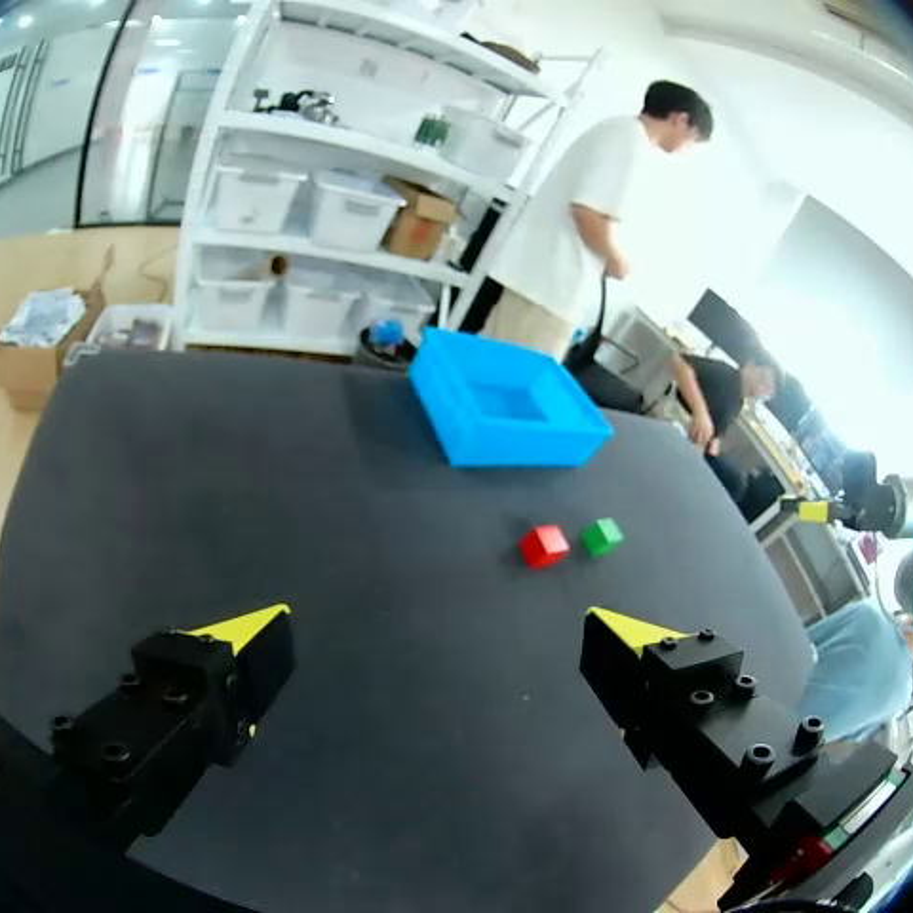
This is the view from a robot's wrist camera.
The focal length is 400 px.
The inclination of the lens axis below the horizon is 38 degrees.
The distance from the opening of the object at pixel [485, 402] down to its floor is 6.8 centimetres.
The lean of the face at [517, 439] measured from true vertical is 4 degrees.
